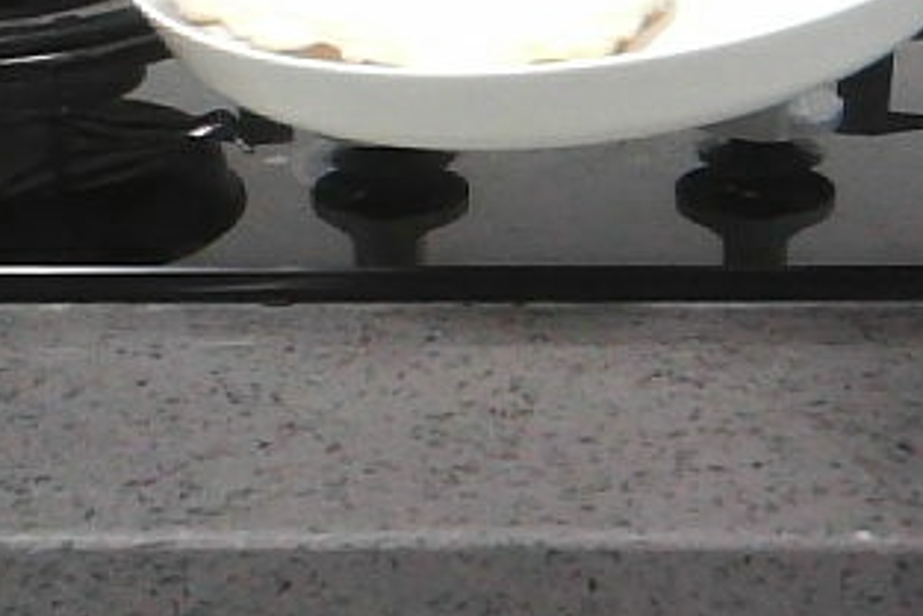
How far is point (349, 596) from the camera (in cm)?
23.7
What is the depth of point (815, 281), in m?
0.310
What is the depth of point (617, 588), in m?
0.235
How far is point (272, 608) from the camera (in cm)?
23.7
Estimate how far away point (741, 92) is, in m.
0.244
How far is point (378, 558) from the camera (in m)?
0.234
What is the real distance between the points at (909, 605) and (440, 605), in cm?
7.6
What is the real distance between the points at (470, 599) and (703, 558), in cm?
3.8
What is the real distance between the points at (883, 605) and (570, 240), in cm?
63.3
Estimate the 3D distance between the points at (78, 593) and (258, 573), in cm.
3.0
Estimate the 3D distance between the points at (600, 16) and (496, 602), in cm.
11.0
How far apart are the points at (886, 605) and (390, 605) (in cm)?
8.1
